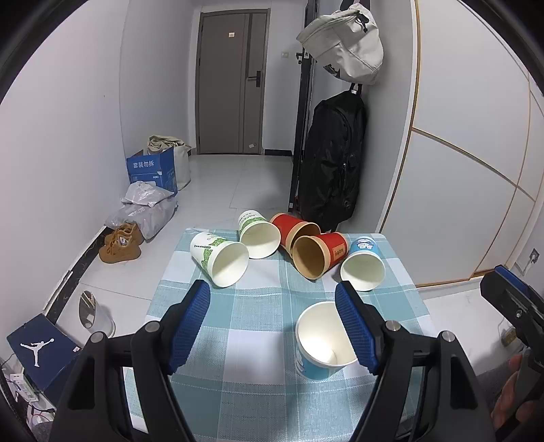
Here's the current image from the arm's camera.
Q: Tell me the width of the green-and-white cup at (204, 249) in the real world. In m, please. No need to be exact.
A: approx. 0.06 meters
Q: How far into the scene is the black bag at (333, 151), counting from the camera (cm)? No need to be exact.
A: approx. 54 centimeters
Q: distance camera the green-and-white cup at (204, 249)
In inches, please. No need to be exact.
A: approx. 12 inches
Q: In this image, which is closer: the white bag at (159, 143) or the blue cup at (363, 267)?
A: the blue cup
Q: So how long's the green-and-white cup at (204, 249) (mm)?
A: approx. 92 millimeters
